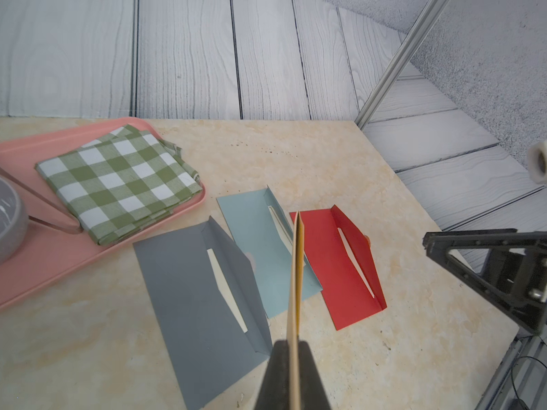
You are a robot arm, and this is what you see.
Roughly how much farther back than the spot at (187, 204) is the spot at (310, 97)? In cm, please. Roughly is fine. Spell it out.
Twenty-seven centimetres.
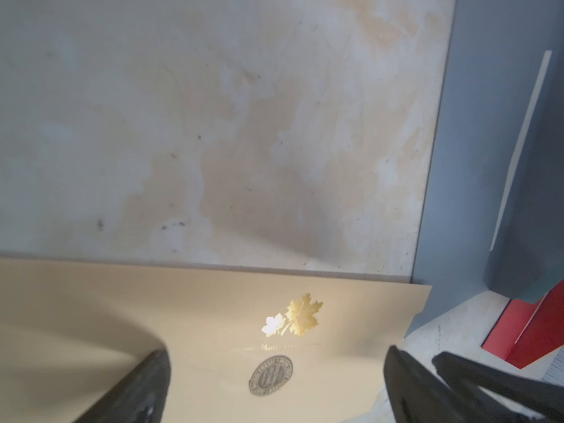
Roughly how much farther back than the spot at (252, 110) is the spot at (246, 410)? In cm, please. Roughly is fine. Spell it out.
Four centimetres.
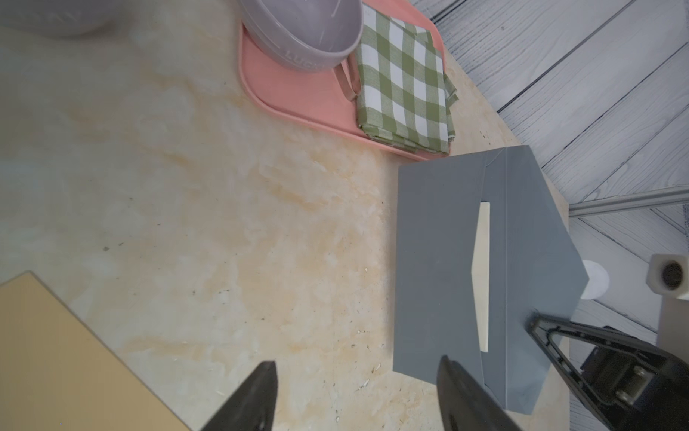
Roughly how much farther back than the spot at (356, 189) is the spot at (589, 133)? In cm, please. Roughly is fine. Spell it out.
Twenty-four centimetres.
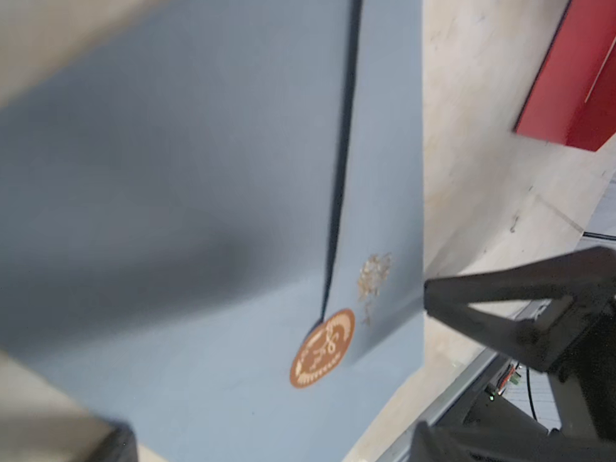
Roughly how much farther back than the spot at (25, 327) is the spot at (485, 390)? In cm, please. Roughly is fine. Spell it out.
Thirty-six centimetres.
